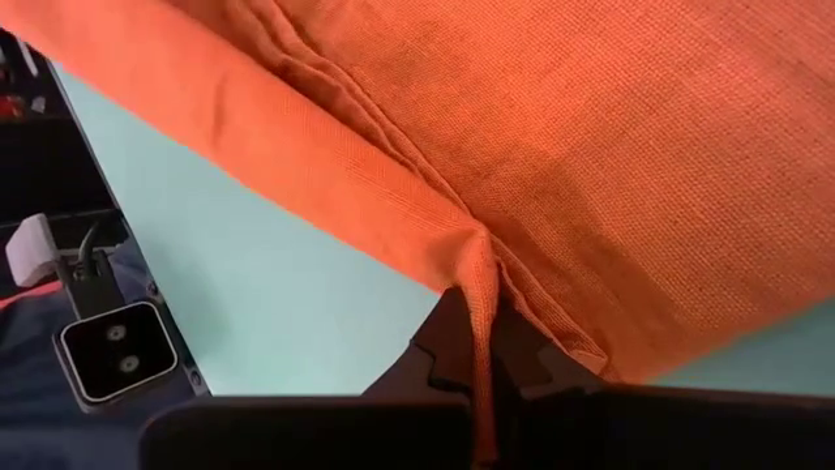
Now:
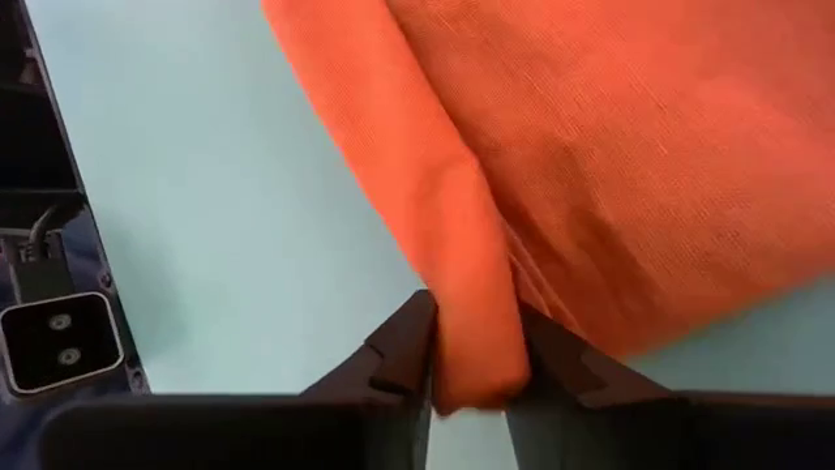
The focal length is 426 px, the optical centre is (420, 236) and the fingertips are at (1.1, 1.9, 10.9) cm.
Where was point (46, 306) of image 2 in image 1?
[102, 319]
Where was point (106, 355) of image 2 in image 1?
[163, 359]
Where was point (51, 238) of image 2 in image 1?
[98, 255]
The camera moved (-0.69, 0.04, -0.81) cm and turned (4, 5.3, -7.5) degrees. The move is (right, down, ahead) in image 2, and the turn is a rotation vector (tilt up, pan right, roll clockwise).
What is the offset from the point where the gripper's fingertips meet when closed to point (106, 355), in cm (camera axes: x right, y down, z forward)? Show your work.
In image 1: (163, 359)
Lens distortion: small
With the camera's turn undone = (163, 359) rotated by (-4, -5.3, 7.5) degrees = (82, 360)
Shift in x = 82 - 106 = -24 px
Pixels from centre = 82 - 420 = -338 px
Depth = (focal length * move right - pixels from centre * move ahead) / shift = (426 * (-0.69) - (-338) * (-0.81)) / (-24) = (-293.94 - 273.78) / (-24) = -567.72 / (-24) = 23.7 cm
Right of the camera ~ -17.7 cm
Down from the camera ~ 6.7 cm
From the fingertips = (right, down, depth) - fingertips = (-17.7, 6.7, 23.7) - (1.1, 1.9, 10.9) = (-18.8, 4.8, 12.8) cm
Would closing now pinch that exact spot? no
